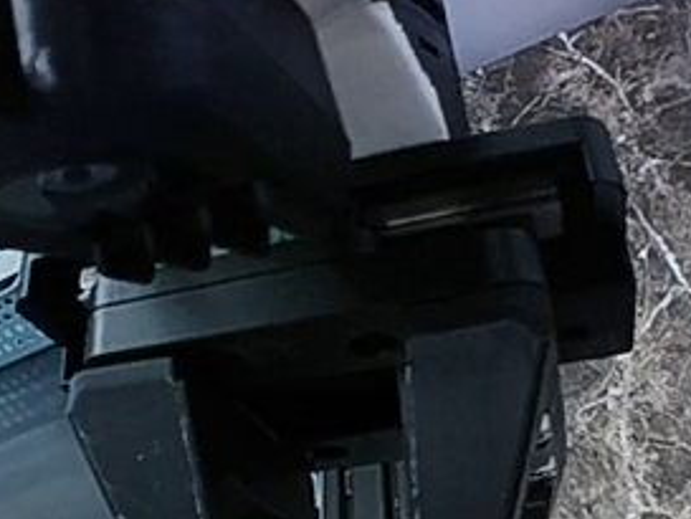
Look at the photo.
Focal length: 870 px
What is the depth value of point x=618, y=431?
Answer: approximately 45 cm
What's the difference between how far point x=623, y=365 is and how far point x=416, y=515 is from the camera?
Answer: approximately 37 cm
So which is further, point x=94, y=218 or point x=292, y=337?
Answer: point x=292, y=337
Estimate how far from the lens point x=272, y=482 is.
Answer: approximately 15 cm
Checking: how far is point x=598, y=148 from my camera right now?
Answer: approximately 13 cm
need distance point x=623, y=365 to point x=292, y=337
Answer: approximately 40 cm
